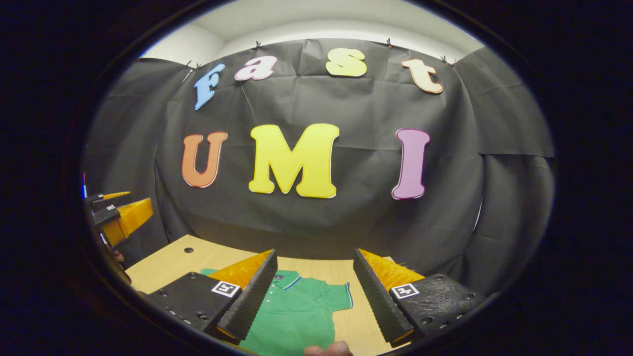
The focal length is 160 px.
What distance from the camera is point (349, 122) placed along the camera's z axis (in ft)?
1.803

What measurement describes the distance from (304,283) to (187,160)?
0.808 m

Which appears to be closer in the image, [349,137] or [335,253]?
[349,137]

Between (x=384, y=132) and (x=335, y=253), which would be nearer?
(x=384, y=132)

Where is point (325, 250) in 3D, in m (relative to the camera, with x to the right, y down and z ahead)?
(0.036, 0.342, 0.634)

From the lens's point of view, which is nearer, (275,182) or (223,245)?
(275,182)

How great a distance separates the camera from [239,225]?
1.980 feet

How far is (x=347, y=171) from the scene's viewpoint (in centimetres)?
55.4

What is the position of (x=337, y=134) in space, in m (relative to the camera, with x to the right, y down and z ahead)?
(0.071, -0.195, 0.550)

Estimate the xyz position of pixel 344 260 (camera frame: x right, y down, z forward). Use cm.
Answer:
(12.8, 41.5, 64.5)

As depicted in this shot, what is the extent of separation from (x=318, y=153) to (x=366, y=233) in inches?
16.00

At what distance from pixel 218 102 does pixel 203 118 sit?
0.120 metres

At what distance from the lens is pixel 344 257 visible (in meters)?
0.652

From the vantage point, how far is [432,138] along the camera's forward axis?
504 mm

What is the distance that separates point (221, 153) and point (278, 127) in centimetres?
28.4

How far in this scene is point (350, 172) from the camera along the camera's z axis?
0.553 m

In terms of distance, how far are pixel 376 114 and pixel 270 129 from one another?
0.424 m

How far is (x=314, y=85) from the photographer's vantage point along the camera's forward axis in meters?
0.553

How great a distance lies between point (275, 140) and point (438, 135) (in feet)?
2.231

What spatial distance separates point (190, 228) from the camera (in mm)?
628

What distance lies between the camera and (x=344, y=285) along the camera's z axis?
0.468m
